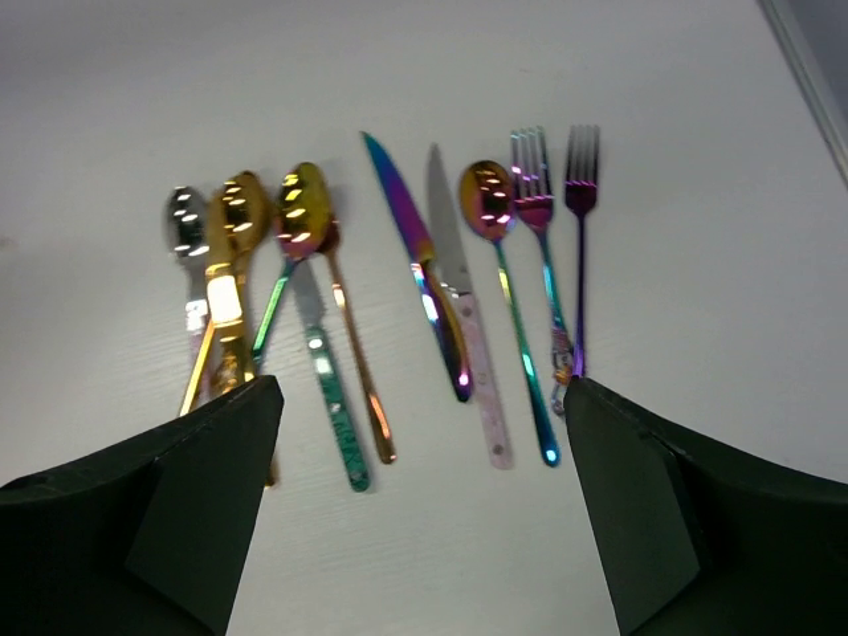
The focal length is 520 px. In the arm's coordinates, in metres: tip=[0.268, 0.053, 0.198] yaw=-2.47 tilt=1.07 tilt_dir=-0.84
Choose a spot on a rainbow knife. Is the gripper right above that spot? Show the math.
Rainbow knife: pixel (411, 225)
Where the gripper would land: (460, 412)
Error right in the picture ≈ -0.031 m
Error up in the picture ≈ 0.131 m
Picture right, in the arm's axes = (cos(yaw), sin(yaw)) = (cos(-2.47), sin(-2.47)) = (-0.783, -0.622)
Picture up, in the arm's axes = (-sin(yaw), cos(yaw)) = (0.622, -0.783)
Move = error right × picture right + error up × picture up = -0.031 × (-0.783, -0.622) + 0.131 × (0.622, -0.783) = (0.106, -0.083) m
New position = tip + move = (0.268, 0.053) + (0.106, -0.083) = (0.374, -0.030) m
Distance to move = √(0.106² + (-0.083)²) = 0.135 m
Lined up (within 0.02 m)? 0.135 ≥ 0.02, so no
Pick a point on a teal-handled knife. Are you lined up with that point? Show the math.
Teal-handled knife: pixel (308, 297)
Where the gripper would land: (460, 412)
Error right in the picture ≈ -0.106 m
Error up in the picture ≈ 0.082 m
Picture right, in the arm's axes = (cos(yaw), sin(yaw)) = (cos(-2.47), sin(-2.47)) = (-0.783, -0.622)
Picture up, in the arm's axes = (-sin(yaw), cos(yaw)) = (0.622, -0.783)
Move = error right × picture right + error up × picture up = -0.106 × (-0.783, -0.622) + 0.082 × (0.622, -0.783) = (0.134, 0.002) m
New position = tip + move = (0.268, 0.053) + (0.134, 0.002) = (0.402, 0.055) m
Distance to move = √(0.134² + 0.002²) = 0.134 m
Lined up (within 0.02 m)? 0.134 ≥ 0.02, so no
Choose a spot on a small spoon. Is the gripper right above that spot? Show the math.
Small spoon: pixel (484, 184)
Where the gripper would land: (460, 412)
Error right in the picture ≈ 0.021 m
Error up in the picture ≈ 0.148 m
Picture right, in the arm's axes = (cos(yaw), sin(yaw)) = (cos(-2.47), sin(-2.47)) = (-0.783, -0.622)
Picture up, in the arm's axes = (-sin(yaw), cos(yaw)) = (0.622, -0.783)
Move = error right × picture right + error up × picture up = 0.021 × (-0.783, -0.622) + 0.148 × (0.622, -0.783) = (0.076, -0.129) m
New position = tip + move = (0.268, 0.053) + (0.076, -0.129) = (0.344, -0.076) m
Distance to move = √(0.076² + (-0.129)²) = 0.150 m
Lined up (within 0.02 m)? 0.150 ≥ 0.02, so no
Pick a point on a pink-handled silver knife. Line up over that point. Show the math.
Pink-handled silver knife: pixel (440, 202)
Where the gripper would land: (460, 412)
Error right in the picture ≈ -0.010 m
Error up in the picture ≈ 0.148 m
Picture right, in the arm's axes = (cos(yaw), sin(yaw)) = (cos(-2.47), sin(-2.47)) = (-0.783, -0.622)
Picture up, in the arm's axes = (-sin(yaw), cos(yaw)) = (0.622, -0.783)
Move = error right × picture right + error up × picture up = -0.010 × (-0.783, -0.622) + 0.148 × (0.622, -0.783) = (0.100, -0.110) m
New position = tip + move = (0.268, 0.053) + (0.100, -0.110) = (0.368, -0.057) m
Distance to move = √(0.100² + (-0.110)²) = 0.149 m
Lined up already (within 0.02 m)? 0.149 ≥ 0.02, so no
